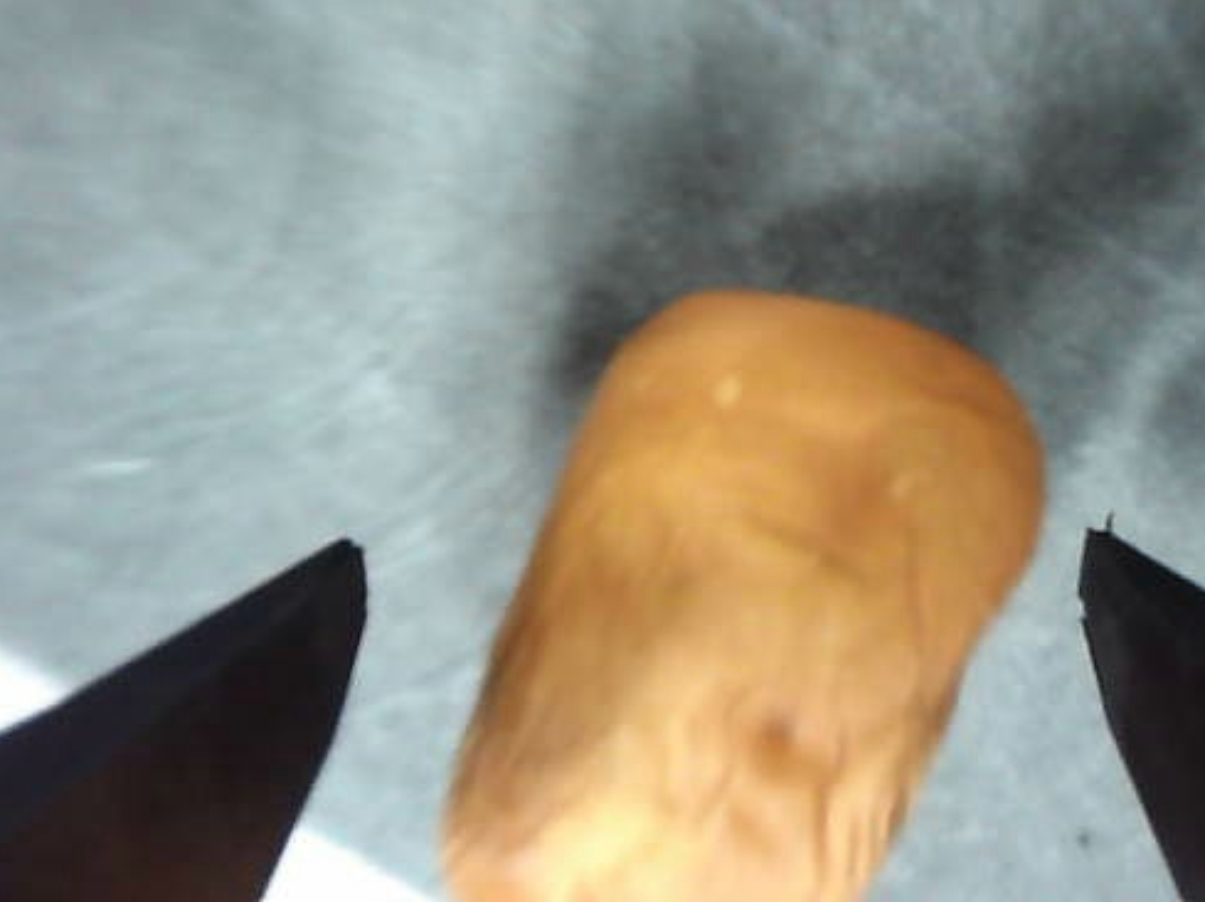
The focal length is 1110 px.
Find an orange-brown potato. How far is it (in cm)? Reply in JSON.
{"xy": [787, 533], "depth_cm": 9.5}
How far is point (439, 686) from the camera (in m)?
0.161
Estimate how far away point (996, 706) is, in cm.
15.1
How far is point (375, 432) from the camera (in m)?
0.149
